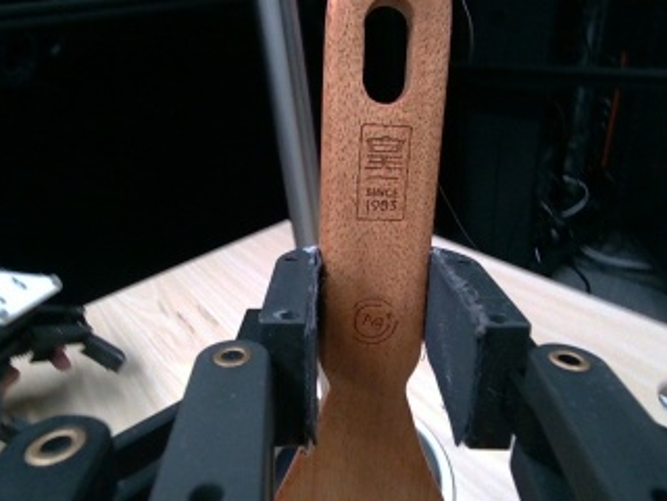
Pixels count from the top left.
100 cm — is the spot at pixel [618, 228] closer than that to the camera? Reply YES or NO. NO
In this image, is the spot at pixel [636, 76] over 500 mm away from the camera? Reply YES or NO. YES
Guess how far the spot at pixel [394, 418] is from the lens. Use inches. 4.0 in
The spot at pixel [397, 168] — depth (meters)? 0.094 m
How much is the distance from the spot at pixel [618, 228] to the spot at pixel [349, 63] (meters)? 1.960 m
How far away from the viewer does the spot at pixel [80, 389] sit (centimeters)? 43.4 cm
